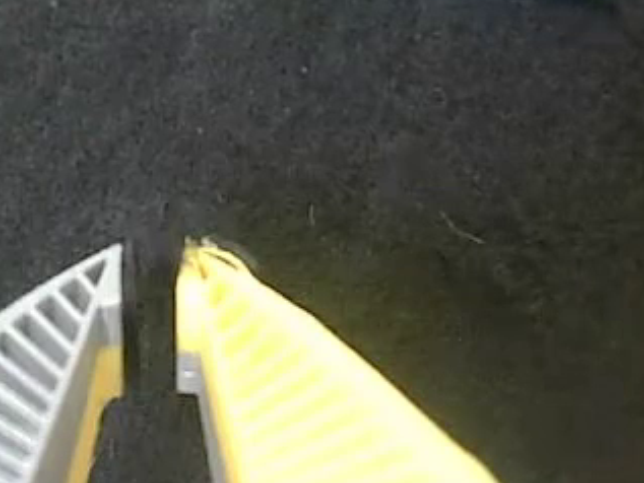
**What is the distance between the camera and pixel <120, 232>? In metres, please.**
around 0.147 metres

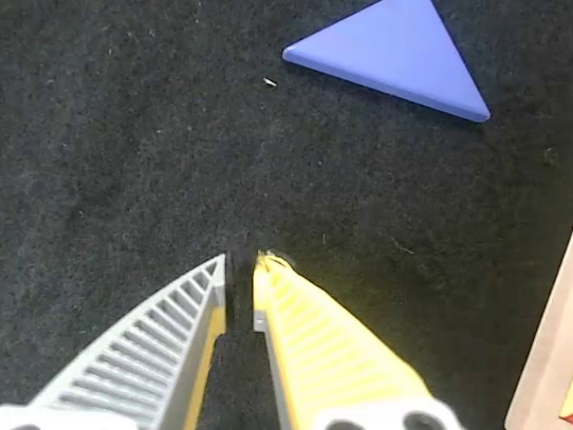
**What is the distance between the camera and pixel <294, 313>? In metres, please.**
around 0.110 metres

